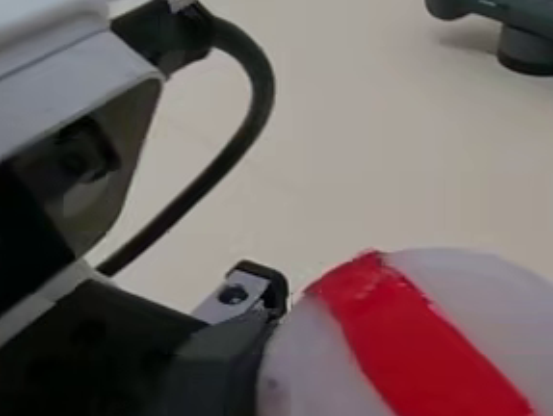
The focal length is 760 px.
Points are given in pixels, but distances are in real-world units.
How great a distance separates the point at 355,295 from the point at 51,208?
4.8 centimetres

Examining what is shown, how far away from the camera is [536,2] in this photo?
616 millimetres

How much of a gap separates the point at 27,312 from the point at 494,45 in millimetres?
616

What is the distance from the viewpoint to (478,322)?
0.270 feet

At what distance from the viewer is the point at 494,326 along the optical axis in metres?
0.082

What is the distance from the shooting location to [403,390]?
0.253 ft

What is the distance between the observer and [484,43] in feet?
2.220

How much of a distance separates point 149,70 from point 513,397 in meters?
0.063

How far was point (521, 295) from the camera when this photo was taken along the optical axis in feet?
0.277

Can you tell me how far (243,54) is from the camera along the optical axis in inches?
6.18

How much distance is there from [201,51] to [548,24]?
52.2 centimetres

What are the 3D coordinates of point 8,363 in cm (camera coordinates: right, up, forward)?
(-4.4, -2.6, 12.7)

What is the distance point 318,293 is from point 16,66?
46 mm

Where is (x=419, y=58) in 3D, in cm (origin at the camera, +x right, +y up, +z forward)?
(12.3, 12.6, 64.8)

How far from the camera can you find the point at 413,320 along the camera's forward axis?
0.270 feet

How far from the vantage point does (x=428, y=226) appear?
17.31 inches

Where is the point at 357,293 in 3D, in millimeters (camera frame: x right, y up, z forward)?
(9, -10, 87)
